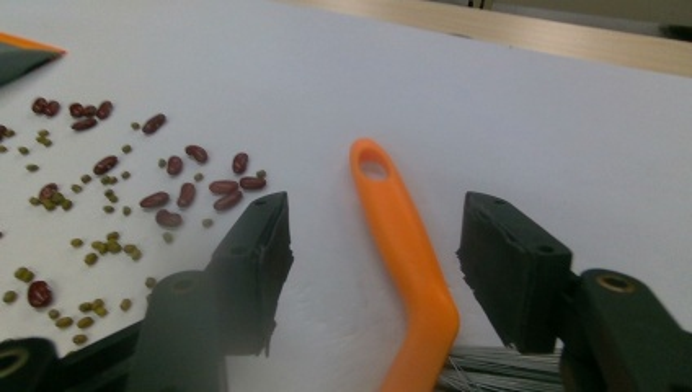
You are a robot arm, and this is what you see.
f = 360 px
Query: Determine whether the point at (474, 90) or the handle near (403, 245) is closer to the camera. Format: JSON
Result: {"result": "handle near (403, 245)"}
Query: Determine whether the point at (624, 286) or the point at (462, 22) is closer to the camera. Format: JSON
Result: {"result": "point at (624, 286)"}
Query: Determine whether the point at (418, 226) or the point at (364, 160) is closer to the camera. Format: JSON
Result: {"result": "point at (418, 226)"}
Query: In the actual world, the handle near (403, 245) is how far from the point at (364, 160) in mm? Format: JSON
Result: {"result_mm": 64}
